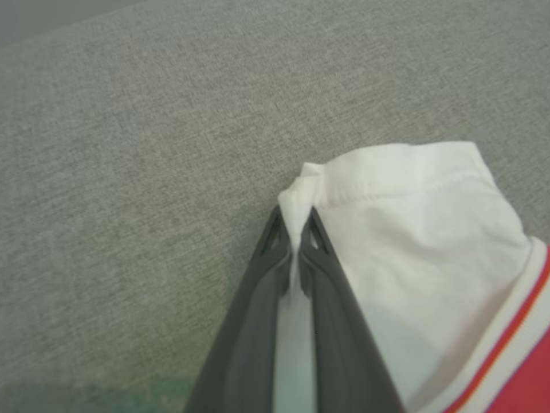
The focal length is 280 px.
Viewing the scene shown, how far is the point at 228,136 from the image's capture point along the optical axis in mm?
109

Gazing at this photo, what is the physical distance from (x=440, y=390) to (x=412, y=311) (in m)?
0.025

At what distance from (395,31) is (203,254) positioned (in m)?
0.137

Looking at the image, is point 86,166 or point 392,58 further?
point 392,58

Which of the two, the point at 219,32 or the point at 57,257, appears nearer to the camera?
the point at 57,257

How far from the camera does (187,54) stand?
0.122m

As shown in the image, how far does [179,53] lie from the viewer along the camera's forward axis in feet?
0.402

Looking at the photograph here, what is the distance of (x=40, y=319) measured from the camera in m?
0.089

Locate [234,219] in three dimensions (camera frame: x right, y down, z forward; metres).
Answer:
(-0.014, 0.004, 0.100)

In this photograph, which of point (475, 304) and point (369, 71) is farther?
point (369, 71)

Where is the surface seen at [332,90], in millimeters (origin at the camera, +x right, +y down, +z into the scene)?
(25, -50, 117)

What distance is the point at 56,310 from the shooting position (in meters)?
0.090

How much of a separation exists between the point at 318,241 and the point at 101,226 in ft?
0.243

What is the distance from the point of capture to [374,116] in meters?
0.114

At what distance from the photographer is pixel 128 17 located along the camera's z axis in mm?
132

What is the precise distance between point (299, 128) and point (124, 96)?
0.073 m

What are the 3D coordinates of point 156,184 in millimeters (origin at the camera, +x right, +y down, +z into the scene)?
(-43, -8, 102)

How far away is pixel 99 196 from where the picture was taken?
10.0 cm

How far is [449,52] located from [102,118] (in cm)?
16.0

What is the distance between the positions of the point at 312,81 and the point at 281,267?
0.274ft

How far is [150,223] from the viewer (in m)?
0.098
